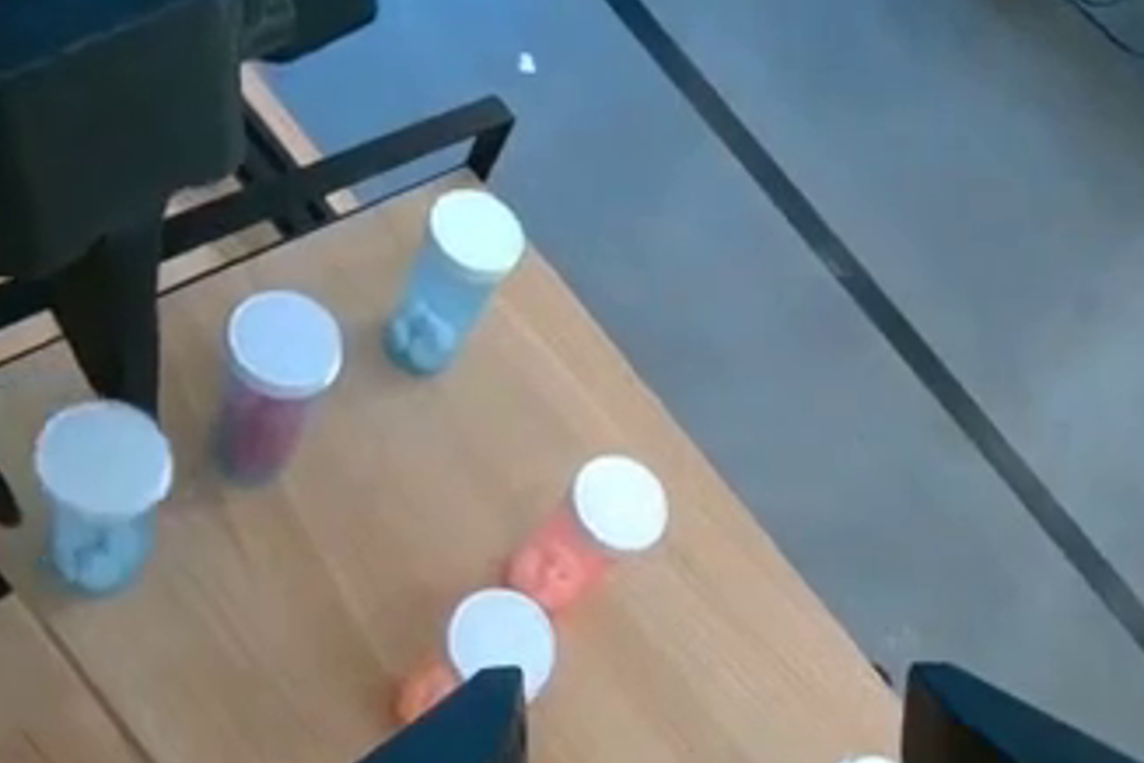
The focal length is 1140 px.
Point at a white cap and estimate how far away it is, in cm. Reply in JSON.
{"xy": [281, 334], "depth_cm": 27.2}
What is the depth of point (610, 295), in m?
1.78
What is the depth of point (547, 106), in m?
1.90
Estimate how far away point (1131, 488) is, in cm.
211.3
